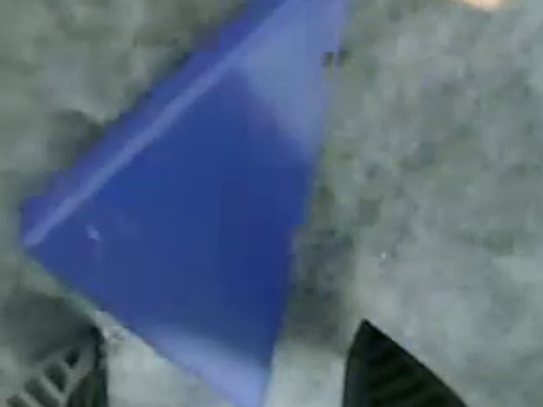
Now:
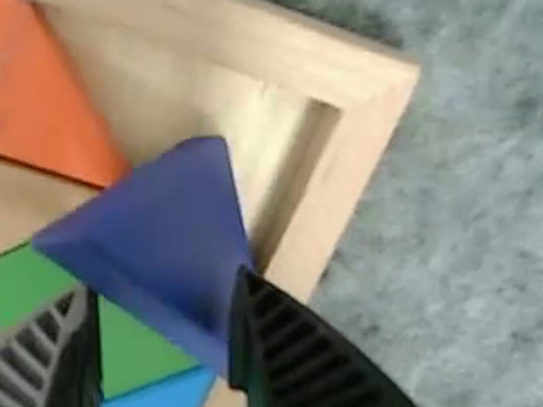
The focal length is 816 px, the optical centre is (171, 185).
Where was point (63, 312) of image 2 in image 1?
on the gripper
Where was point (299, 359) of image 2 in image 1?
on the gripper
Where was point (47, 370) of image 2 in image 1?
on the gripper
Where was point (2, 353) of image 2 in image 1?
on the gripper
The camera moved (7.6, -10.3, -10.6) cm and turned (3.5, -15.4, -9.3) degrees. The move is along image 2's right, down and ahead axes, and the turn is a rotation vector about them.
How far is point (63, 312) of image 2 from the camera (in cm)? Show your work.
In image 1: it moves with the camera, so can't triangulate
Estimated depth ≈ 11.6 cm
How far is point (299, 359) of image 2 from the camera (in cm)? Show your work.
In image 1: it moves with the camera, so can't triangulate
Estimated depth ≈ 10.3 cm
